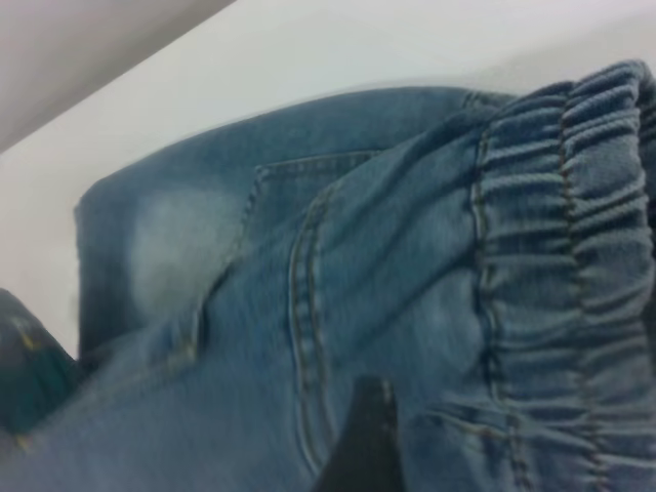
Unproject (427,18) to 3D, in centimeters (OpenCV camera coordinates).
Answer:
(5.4, -12.1, 32.4)

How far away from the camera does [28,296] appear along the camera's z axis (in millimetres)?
658

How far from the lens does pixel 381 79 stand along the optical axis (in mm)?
336

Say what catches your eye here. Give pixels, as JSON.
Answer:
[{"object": "back pocket", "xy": [172, 345]}]

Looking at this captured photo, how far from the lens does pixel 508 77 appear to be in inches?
11.17

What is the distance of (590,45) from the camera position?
0.256 meters

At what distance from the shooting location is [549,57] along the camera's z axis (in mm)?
269

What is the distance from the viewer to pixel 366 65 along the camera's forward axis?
347mm

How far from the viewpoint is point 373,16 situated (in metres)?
0.349

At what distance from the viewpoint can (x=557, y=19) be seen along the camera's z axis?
0.268 m
